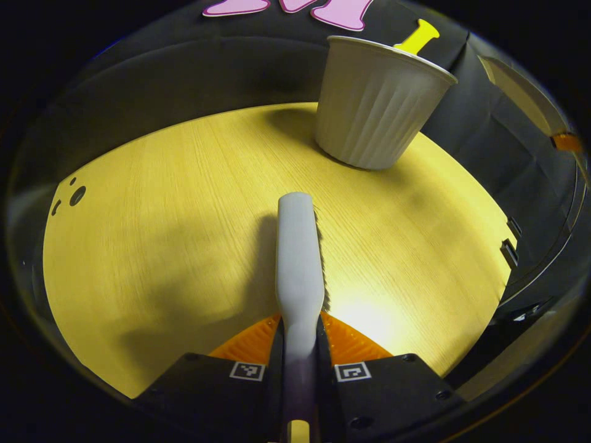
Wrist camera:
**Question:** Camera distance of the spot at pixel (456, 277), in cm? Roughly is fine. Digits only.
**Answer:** 20

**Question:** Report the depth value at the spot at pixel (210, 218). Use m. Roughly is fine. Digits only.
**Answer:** 0.21

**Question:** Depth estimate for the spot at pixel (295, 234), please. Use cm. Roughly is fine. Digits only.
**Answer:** 15

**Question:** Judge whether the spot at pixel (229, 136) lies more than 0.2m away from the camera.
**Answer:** Yes

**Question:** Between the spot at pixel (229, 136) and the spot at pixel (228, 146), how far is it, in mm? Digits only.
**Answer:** 35

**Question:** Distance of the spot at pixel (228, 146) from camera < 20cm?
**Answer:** No

